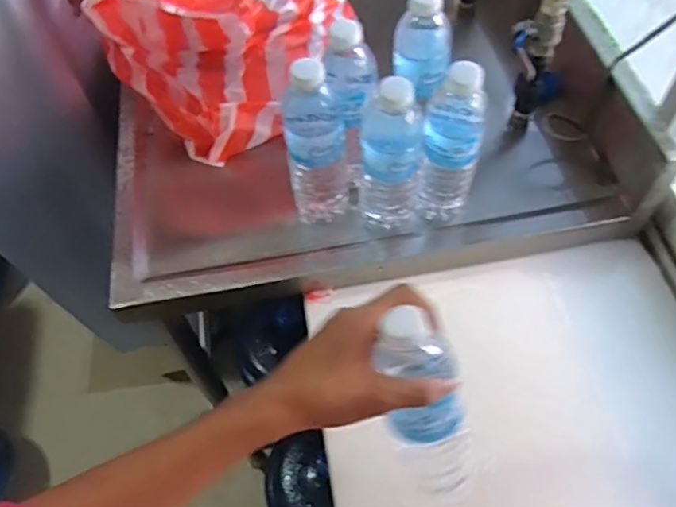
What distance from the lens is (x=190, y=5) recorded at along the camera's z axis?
0.596m

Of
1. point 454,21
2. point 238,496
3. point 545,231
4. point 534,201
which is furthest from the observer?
point 238,496

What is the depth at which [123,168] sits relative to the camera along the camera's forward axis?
29.16 inches

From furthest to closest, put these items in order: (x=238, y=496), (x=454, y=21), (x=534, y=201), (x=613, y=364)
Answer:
(x=238, y=496) → (x=454, y=21) → (x=534, y=201) → (x=613, y=364)

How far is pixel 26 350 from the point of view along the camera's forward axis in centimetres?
154.8

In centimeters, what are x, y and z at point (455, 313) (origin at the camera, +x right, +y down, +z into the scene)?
(13.5, 6.9, 66.9)

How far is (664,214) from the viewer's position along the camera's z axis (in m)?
0.663

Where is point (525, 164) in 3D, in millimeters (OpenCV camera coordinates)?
(255, -121, 792)

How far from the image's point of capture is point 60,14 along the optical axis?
2.706 ft

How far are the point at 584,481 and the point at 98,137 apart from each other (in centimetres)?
84.2

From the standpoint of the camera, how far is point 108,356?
59.97 inches

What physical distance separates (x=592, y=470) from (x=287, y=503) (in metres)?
0.591

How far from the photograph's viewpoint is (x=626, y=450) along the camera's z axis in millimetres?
561

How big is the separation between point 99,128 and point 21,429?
90.1 centimetres

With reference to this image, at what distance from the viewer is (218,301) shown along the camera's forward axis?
661mm

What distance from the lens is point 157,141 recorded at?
2.511 feet

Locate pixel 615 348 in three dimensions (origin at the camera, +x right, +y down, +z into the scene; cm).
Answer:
(29.5, 10.1, 61.9)

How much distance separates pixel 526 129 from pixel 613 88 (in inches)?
5.03

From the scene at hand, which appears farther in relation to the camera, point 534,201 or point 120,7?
point 534,201

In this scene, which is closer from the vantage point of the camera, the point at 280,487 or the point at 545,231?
the point at 545,231

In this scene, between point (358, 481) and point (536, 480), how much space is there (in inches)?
6.84

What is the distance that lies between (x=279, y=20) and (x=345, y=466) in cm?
48.2

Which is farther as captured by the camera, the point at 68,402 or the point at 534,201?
the point at 68,402
